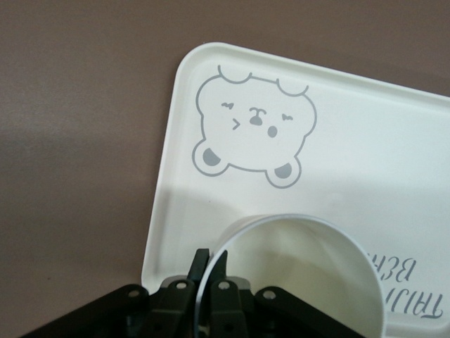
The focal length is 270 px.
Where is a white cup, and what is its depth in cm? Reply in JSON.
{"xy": [299, 253], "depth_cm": 18.1}
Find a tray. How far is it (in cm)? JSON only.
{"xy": [271, 134], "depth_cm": 23.0}
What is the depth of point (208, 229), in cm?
22.8
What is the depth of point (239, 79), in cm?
22.4
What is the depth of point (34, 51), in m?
0.209
